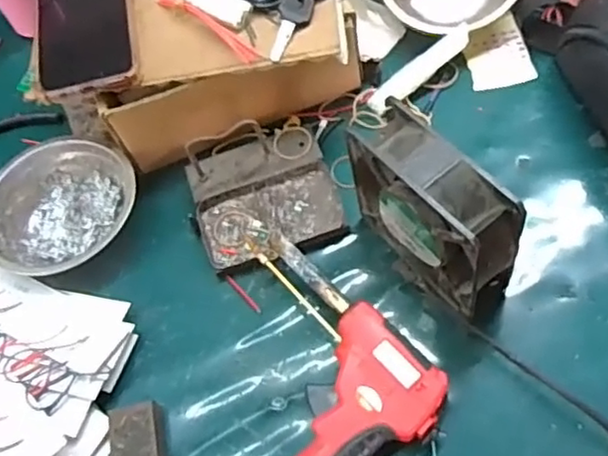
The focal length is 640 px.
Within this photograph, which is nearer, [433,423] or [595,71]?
[433,423]

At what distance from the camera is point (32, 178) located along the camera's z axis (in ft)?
1.810

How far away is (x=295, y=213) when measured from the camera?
509 mm

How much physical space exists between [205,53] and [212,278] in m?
0.175

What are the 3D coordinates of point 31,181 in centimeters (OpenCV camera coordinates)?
(-23.6, -4.0, 55.1)

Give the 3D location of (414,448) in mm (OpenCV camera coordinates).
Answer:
(71, 143, 412)

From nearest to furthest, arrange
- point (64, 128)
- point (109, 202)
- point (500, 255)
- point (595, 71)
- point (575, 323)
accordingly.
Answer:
point (500, 255)
point (575, 323)
point (595, 71)
point (109, 202)
point (64, 128)

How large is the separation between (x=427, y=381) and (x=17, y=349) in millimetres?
292

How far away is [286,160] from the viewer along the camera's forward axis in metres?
0.521

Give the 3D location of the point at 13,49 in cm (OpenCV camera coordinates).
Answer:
(-30.2, -18.5, 66.3)

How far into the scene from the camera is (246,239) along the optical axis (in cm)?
50.9

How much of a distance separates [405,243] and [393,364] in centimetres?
8.5

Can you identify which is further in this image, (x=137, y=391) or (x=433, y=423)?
(x=137, y=391)

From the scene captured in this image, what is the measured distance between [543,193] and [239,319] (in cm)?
25.3

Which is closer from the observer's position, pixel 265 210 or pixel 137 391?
pixel 137 391

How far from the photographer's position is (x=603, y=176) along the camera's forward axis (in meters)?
0.496

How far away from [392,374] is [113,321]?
0.209 meters

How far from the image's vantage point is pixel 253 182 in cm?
51.9

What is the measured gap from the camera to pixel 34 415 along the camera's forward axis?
0.439 m

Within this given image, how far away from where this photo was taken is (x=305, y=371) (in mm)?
448

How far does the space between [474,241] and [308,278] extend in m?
0.140

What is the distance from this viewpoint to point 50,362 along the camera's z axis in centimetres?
45.8

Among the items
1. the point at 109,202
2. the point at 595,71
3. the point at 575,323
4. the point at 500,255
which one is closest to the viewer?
the point at 500,255
